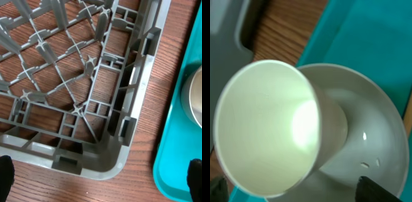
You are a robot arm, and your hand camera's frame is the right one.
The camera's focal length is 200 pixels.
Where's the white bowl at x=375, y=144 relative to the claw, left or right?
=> In this image, the white bowl at x=375, y=144 sits on the gripper's right.
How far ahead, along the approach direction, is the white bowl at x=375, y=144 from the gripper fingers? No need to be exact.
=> In the pointing direction, the distance still to close between the jaws and the white bowl at x=375, y=144 is 7 cm.
